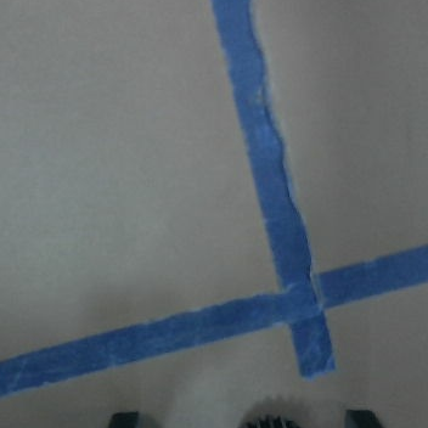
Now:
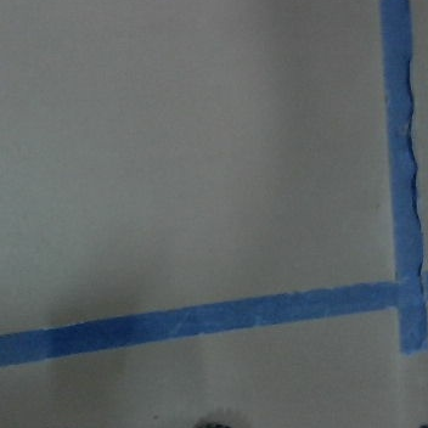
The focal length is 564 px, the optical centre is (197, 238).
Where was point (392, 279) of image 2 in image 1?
[274, 288]
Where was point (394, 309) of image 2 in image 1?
[283, 325]
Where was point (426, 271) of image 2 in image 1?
[317, 274]
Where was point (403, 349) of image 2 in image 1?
[304, 372]
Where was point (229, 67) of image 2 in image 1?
[10, 56]
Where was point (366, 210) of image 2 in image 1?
[225, 209]
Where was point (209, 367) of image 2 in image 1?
[65, 420]
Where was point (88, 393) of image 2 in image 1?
out of view
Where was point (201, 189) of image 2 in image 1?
[8, 213]
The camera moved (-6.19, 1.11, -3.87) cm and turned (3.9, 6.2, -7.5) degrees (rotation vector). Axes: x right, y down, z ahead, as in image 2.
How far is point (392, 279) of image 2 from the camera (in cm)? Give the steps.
Same point in image 1: (274, 288)
Lens distortion: small
With the camera's turn undone = (274, 288) rotated by (-3.9, -6.2, 7.5) degrees = (203, 332)
Parallax in x = 203 - 392 = -189 px
Pixels from centre = 203 - 197 = 6 px
Depth = (focal length * move right - pixels from centre * move ahead) / parallax = (564 * (-6.19) - 6 * (-3.87)) / (-189) = (-3491.16 - (-23.22)) / (-189) = -3467.94 / (-189) = 18.3 cm
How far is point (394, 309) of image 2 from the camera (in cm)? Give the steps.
Same point in image 1: (283, 325)
Lens distortion: small
With the camera's turn undone = (283, 325) rotated by (-3.9, -6.2, 7.5) degrees = (208, 370)
Parallax in x = 208 - 394 = -186 px
Pixels from centre = 208 - 197 = 11 px
Depth = (focal length * move right - pixels from centre * move ahead) / parallax = (564 * (-6.19) - 11 * (-3.87)) / (-186) = (-3491.16 - (-42.57)) / (-186) = -3448.59 / (-186) = 18.5 cm
